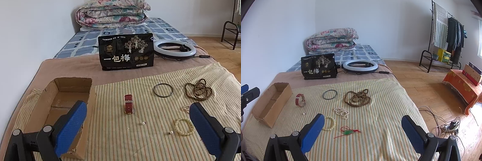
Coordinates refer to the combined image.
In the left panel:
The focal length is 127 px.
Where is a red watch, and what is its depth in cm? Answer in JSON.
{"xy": [129, 106], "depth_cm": 32.4}
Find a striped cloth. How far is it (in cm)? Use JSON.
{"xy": [136, 153], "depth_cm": 24.8}
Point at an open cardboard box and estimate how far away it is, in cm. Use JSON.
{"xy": [68, 99], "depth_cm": 38.4}
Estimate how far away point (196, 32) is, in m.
1.873
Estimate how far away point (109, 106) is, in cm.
37.9
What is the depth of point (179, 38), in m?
0.933
